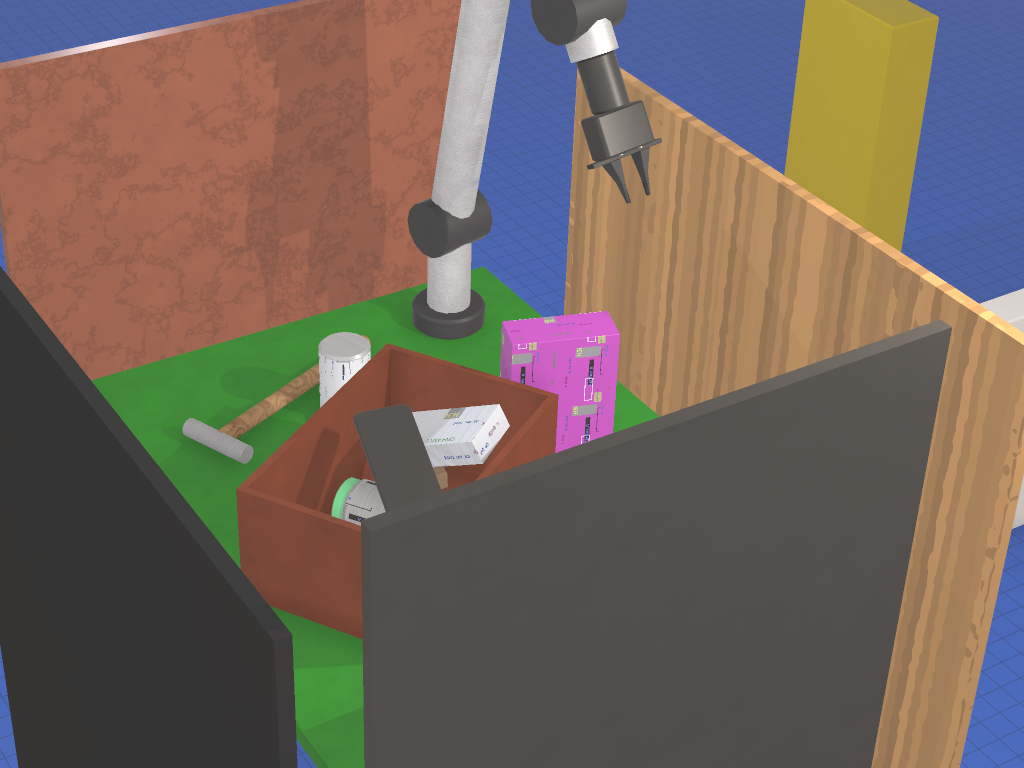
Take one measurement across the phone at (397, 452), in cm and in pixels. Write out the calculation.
Real size ≈ 7.7 cm
Edges: (368, 463), (423, 444)
Apparent size = √((423 - 368)² + (463 - 444)²) = 58 px
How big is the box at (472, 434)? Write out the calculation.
Real size ≈ 10.7 cm
Edges: (423, 439), (504, 432)
Apparent size = √((504 - 423)² + (439 - 432)²) = 81 px
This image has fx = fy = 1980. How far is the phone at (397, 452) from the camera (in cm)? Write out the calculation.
Distance from the camera = focal length · real size / apparent size = 1980 · 7.7 / 58 = 262.9 cm
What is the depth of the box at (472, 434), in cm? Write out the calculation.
Distance from the camera = focal length · real size / apparent size = 1980 · 10.7 / 81 = 261.6 cm
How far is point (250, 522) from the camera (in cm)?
244.9
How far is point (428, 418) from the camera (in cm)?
263.2
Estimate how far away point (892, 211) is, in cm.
451.9
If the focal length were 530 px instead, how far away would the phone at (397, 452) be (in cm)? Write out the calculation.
Distance from the camera = focal length · real size / apparent size = 530 · 7.7 / 58 = 70.4 cm
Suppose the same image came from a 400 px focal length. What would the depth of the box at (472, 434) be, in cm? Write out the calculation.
Distance from the camera = focal length · real size / apparent size = 400 · 10.7 / 81 = 52.8 cm
